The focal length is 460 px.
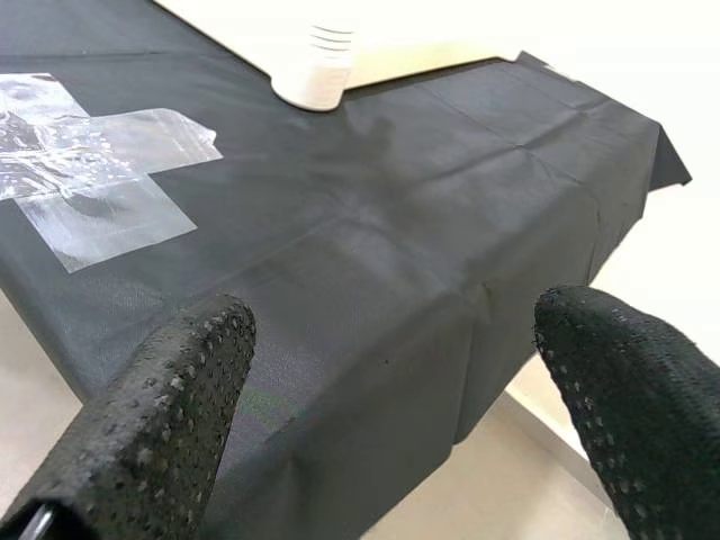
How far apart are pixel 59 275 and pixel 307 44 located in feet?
0.69

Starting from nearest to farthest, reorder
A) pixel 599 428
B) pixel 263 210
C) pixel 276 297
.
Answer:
1. pixel 599 428
2. pixel 276 297
3. pixel 263 210

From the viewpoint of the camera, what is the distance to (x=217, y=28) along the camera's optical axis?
323 mm

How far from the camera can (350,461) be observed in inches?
6.86

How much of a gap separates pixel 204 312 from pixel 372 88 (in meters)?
0.33

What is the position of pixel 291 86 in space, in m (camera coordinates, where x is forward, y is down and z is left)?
(0.295, -0.115, 0.045)

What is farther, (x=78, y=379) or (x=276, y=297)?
(x=276, y=297)

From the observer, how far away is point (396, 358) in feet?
0.60

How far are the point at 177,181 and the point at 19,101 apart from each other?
0.08 meters

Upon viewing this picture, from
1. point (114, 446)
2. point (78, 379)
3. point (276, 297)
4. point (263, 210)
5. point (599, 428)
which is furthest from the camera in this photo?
point (263, 210)

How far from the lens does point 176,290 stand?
16.7 cm

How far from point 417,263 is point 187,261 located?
0.344 ft

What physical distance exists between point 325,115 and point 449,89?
181 mm

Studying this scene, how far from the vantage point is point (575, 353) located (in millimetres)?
85

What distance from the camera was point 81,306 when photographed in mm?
150

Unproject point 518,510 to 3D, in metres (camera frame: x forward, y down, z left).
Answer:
(0.836, 0.453, -0.287)

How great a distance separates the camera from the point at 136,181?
0.656 ft

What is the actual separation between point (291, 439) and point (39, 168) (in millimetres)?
151

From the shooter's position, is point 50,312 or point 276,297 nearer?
point 50,312

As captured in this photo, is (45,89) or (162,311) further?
(45,89)

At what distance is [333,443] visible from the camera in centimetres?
16.1

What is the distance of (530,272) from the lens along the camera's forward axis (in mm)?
278

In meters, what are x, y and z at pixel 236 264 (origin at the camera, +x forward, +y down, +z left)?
(0.185, 0.000, 0.051)
